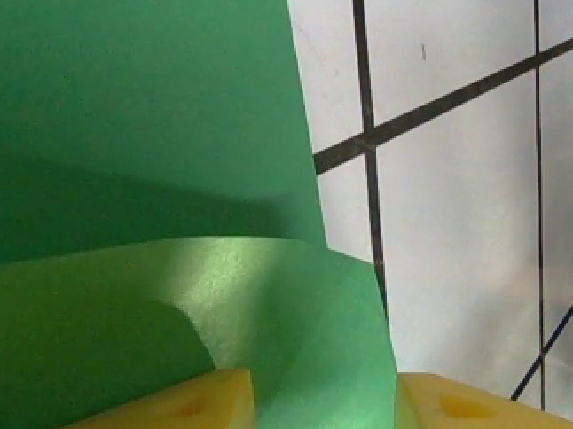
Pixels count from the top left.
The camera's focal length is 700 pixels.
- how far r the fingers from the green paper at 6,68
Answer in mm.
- roughly 58 millimetres
